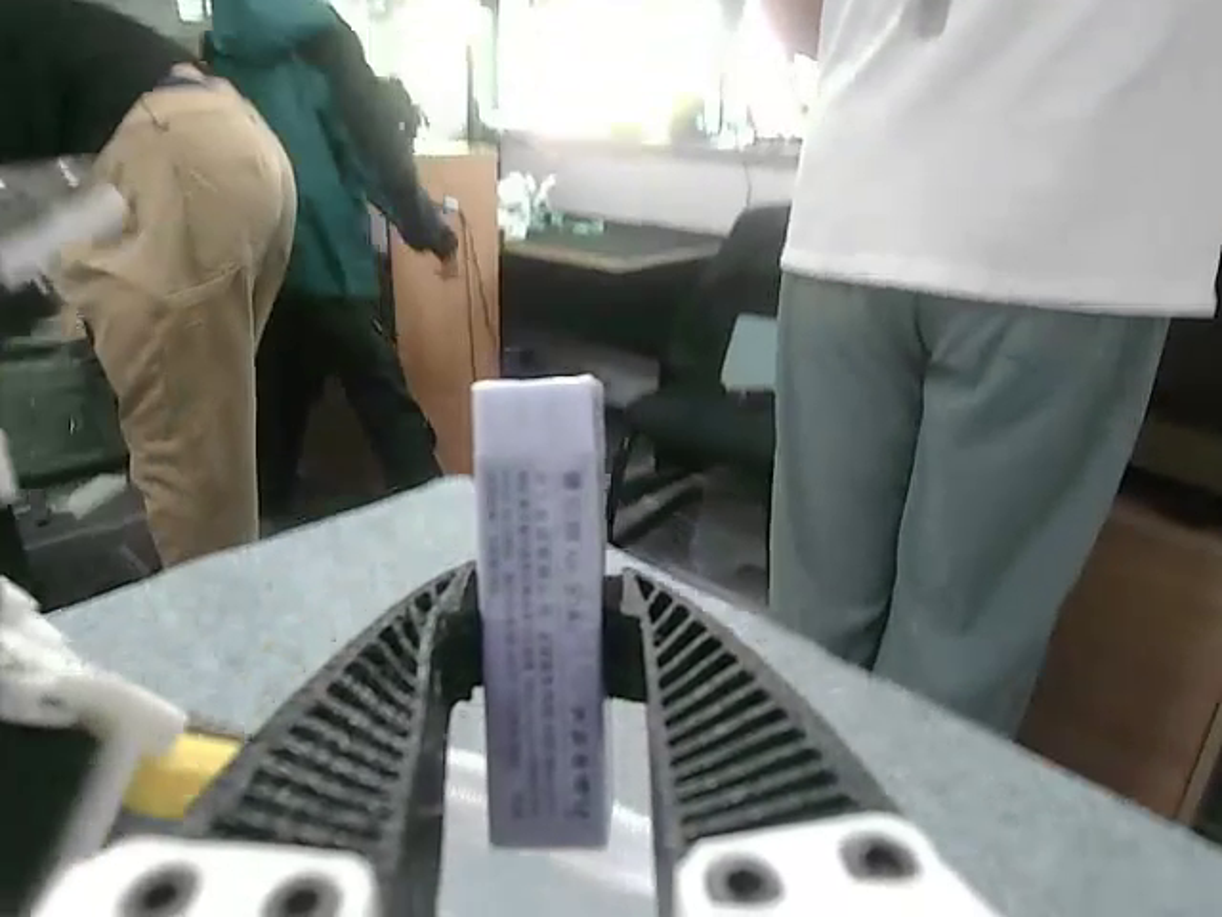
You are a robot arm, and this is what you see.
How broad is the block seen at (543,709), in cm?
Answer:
around 1.7 cm
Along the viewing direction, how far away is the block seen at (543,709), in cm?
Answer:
around 12.1 cm
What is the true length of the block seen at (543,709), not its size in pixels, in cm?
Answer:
around 6.6 cm
